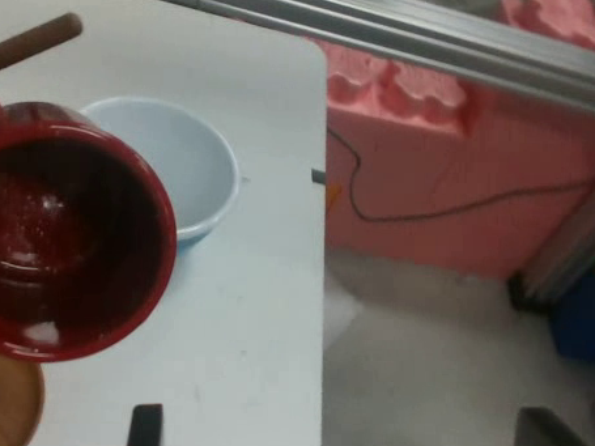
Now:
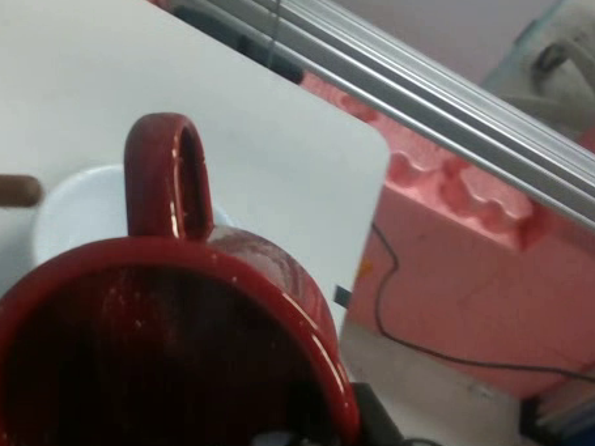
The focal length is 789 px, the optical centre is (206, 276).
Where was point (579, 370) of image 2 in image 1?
[549, 234]
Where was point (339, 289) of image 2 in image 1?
[314, 171]
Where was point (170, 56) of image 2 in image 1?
[116, 20]
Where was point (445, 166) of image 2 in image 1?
[379, 78]
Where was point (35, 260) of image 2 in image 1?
hidden
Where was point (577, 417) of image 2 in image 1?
[559, 277]
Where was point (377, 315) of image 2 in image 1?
[356, 235]
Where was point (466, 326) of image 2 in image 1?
[437, 221]
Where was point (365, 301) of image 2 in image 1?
[342, 224]
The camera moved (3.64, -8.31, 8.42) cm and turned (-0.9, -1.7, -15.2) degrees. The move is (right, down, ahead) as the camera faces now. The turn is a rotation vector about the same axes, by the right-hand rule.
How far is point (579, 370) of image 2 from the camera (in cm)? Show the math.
Same point in image 1: (549, 234)
Lens distortion: small
Without the rotation = (549, 234) rotated by (0.9, 1.7, 15.2) degrees = (578, 317)
Parallax in y = 317 - 370 = -53 px
Pixels from centre = 317 - 276 = 41 px
Depth = (focal length * move down - pixels from centre * move ahead) / parallax = (789 * (-8.31) - 41 * 8.42) / (-53) = (-6556.59 - 345.22) / (-53) = -6901.81 / (-53) = 130.2 cm
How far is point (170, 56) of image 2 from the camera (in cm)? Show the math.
Same point in image 1: (116, 20)
Lens distortion: small
Without the rotation = (116, 20) rotated by (0.9, 1.7, 15.2) degrees = (211, -5)
Parallax in y = -5 - 56 = -61 px
Pixels from centre = -5 - 276 = -281 px
Depth = (focal length * move down - pixels from centre * move ahead) / parallax = (789 * (-8.31) - (-281) * 8.42) / (-61) = (-6556.59 - (-2366.02)) / (-61) = -4190.57 / (-61) = 68.7 cm
